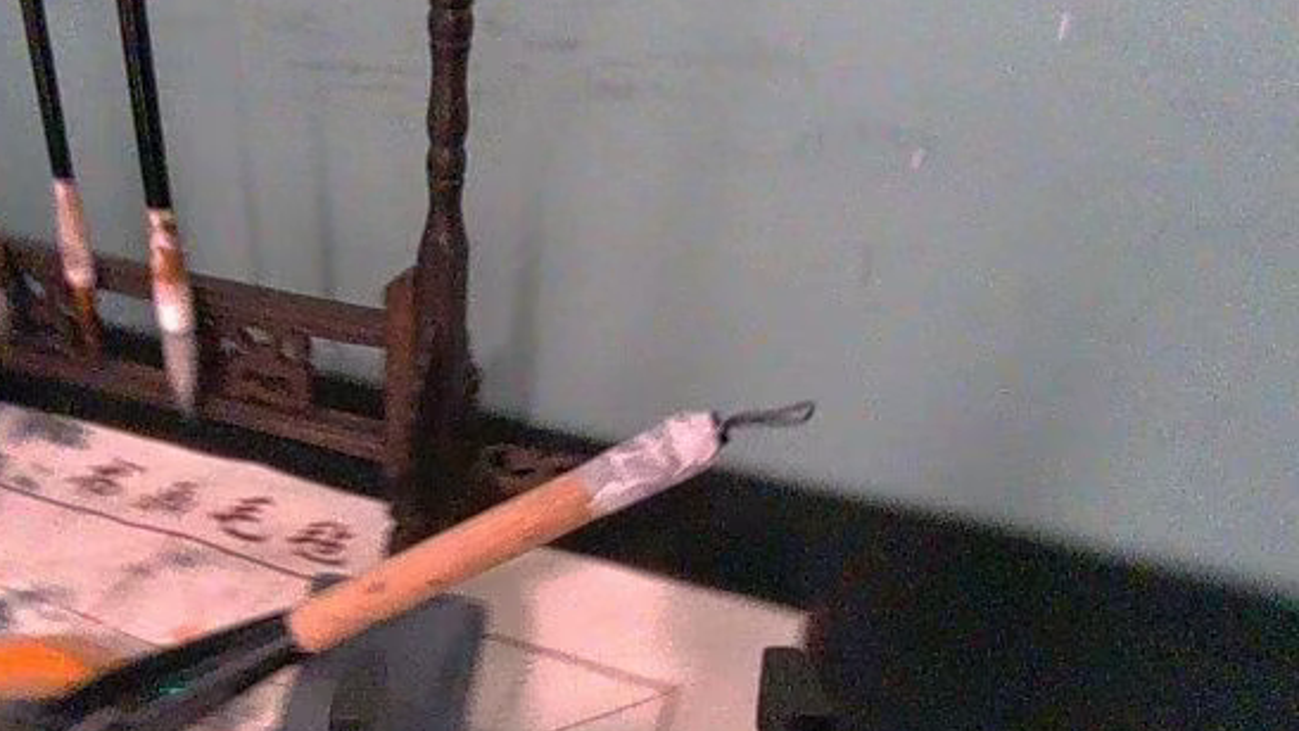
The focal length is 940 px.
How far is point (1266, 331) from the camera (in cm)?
34.8
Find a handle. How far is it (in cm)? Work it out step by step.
Position in the image: (673, 452)
Edge pixels: (294, 640), (719, 427)
Size in pixels = sqrt((719 - 294)^2 + (640 - 427)^2) = 475 px
Physical size ≈ 11.7 cm
Distance from the camera = focal length * physical size / size in pixels = 940 * 11.7 / 475 = 23.2 cm
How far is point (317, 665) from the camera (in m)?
0.243
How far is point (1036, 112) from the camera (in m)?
0.339
